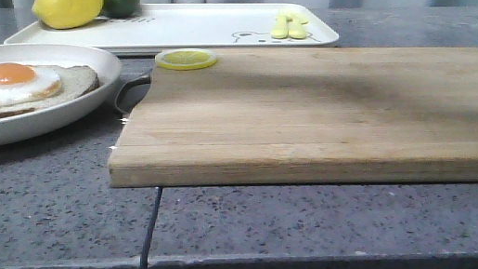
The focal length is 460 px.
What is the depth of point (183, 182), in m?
0.257
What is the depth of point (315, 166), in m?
0.255
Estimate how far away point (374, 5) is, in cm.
86.7
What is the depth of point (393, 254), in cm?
21.0
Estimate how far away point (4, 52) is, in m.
0.431
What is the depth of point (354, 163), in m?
0.255
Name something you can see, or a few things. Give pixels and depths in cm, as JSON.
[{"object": "yellow lemon", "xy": [66, 4], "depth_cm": 58.6}]
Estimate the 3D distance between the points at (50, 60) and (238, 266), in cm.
31.9
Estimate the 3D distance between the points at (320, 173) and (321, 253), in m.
0.058
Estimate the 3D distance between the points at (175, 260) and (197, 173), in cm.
6.1
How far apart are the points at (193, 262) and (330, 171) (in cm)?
9.5
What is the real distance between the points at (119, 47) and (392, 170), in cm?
33.3
